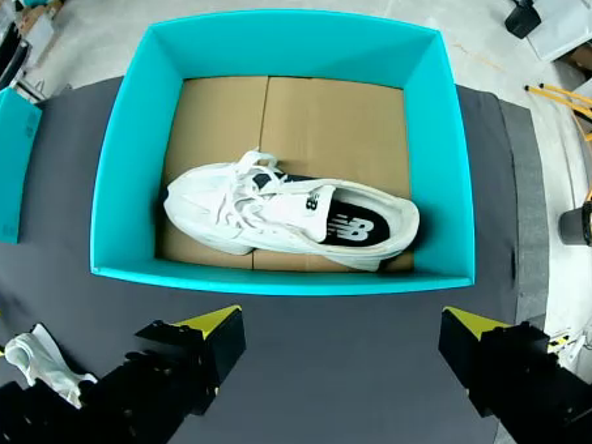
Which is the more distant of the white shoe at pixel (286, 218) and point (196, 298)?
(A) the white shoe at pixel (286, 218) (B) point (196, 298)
B
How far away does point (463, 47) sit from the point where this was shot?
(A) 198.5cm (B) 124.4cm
B
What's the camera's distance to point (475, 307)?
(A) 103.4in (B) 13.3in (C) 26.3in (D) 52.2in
B
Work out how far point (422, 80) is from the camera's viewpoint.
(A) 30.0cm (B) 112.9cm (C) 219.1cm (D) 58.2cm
A
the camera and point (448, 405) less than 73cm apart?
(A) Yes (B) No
A
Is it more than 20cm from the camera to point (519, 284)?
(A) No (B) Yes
B
